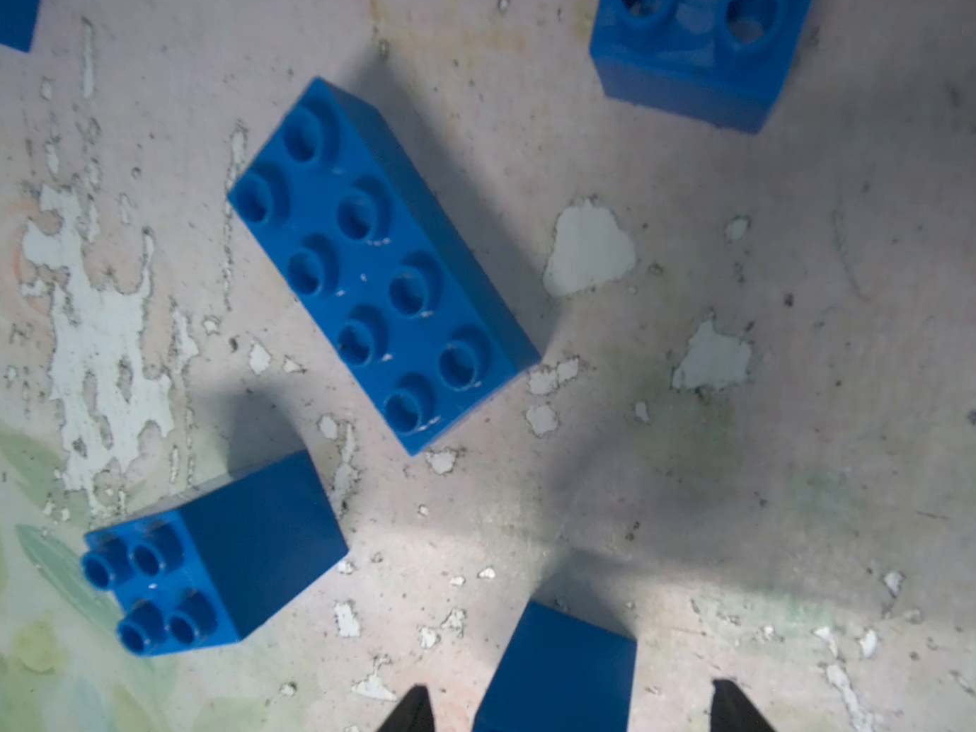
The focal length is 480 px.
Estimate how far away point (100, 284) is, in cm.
13.9
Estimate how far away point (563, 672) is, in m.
0.112
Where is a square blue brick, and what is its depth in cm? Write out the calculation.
Position in the image: (693, 54)
Edges: (594, 23), (790, 63)
Apparent size = √((790 − 594)² + (63 − 23)²) = 200 px
Real size ≈ 3.2 cm
Distance from the camera = focal length × real size ÷ apparent size = 480 × 3.2 ÷ 200 = 7.7 cm
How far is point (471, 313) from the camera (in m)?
0.094
